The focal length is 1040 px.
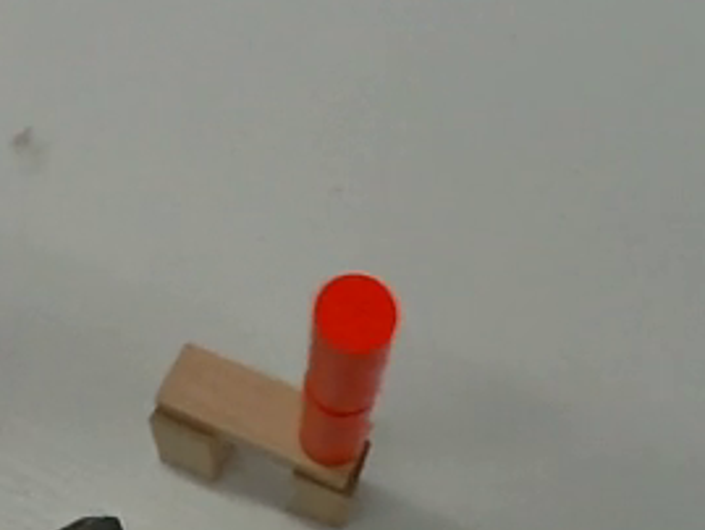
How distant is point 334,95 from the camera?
514 millimetres

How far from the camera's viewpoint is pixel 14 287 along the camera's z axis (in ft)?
1.49

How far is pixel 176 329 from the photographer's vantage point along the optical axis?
0.45m

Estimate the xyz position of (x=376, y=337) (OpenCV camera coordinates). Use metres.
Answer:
(0.007, 0.020, 0.281)

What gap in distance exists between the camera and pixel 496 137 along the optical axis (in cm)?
51.1

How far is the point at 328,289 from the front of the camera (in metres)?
0.29

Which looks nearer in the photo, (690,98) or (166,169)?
(166,169)

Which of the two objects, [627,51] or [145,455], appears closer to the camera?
[145,455]

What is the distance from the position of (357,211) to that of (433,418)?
0.10 m

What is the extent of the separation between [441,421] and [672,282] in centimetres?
13.4

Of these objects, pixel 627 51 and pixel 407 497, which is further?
pixel 627 51

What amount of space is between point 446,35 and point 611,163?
0.349 feet

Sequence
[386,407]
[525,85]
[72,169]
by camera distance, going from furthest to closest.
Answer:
[525,85] → [72,169] → [386,407]

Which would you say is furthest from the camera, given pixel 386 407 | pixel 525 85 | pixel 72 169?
pixel 525 85

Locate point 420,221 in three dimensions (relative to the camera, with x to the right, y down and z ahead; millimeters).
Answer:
(32, -19, 487)

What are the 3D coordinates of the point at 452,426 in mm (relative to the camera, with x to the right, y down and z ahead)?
(43, 70, 441)

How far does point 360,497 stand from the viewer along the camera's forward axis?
42.3cm

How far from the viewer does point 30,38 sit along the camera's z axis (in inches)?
20.22

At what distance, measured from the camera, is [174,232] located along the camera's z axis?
18.60 inches

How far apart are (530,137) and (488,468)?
17.1cm

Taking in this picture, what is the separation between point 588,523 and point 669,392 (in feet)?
0.25

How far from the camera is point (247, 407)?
371mm

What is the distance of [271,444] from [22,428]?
0.12 meters
